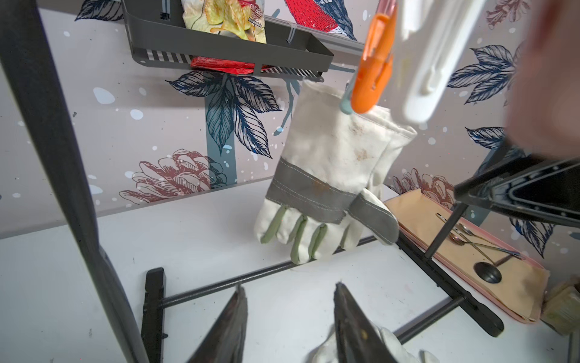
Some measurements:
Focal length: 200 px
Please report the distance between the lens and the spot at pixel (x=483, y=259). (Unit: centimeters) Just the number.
54.8
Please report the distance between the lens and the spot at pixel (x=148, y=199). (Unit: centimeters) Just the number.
55.1
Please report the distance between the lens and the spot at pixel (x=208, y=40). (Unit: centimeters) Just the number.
32.4
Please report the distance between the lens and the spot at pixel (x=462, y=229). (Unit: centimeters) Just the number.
63.9
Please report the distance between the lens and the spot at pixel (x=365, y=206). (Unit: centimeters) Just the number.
26.1
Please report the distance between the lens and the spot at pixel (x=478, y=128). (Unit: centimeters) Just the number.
61.4
